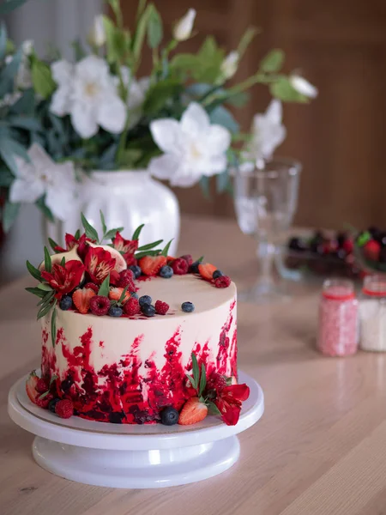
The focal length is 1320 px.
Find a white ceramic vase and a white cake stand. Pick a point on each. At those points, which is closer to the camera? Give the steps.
White ceramic vase: at (124, 208), depth ≈ 184.6 cm
White cake stand: at (133, 445), depth ≈ 130.5 cm
Comparison: 130.5 < 184.6
Closer: white cake stand
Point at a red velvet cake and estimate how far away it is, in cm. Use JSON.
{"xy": [135, 335], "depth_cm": 131.8}
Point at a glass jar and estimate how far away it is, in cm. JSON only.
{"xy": [338, 318], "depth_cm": 169.6}
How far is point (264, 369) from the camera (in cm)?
165.4
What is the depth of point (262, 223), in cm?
191.9
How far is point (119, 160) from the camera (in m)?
1.856
